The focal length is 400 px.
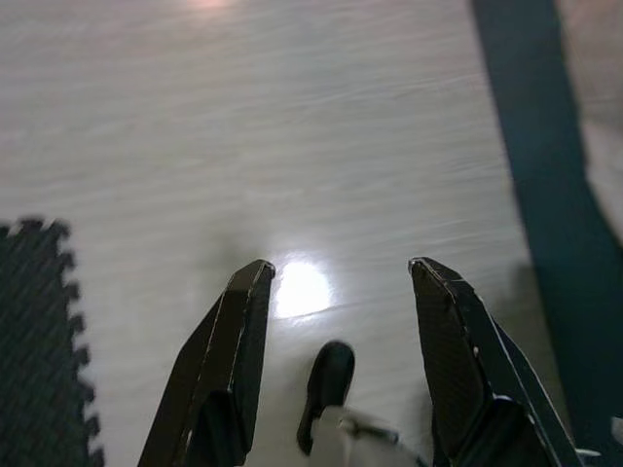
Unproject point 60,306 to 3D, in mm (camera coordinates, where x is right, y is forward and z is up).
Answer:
(-403, 620, -119)

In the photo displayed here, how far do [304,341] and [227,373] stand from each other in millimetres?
599

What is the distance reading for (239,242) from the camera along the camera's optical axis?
26.59 inches

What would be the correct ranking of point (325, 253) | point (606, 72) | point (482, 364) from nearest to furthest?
point (482, 364)
point (606, 72)
point (325, 253)

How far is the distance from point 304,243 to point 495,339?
61.2cm

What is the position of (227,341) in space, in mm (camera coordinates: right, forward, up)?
(-17, 75, -21)

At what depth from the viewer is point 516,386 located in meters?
0.066

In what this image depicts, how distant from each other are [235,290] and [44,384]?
0.688 m

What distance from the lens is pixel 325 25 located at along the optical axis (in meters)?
0.773

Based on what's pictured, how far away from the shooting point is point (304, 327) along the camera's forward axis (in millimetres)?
657

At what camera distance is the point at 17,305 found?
1.991ft

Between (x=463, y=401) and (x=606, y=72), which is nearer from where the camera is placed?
(x=463, y=401)

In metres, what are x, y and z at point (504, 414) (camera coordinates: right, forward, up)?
(0.032, 0.066, -0.031)

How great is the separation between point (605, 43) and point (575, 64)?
0.060 m

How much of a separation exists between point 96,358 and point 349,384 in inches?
16.18

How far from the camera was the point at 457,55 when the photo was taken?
0.775m

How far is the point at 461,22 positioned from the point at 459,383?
878mm

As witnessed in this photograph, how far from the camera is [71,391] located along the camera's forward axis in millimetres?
609

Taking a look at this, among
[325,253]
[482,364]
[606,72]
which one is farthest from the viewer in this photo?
[325,253]

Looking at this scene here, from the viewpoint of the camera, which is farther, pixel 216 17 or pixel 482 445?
pixel 216 17

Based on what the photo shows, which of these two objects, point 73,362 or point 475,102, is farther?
point 475,102

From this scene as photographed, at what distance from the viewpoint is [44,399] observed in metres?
0.600

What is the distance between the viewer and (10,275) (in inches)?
24.20
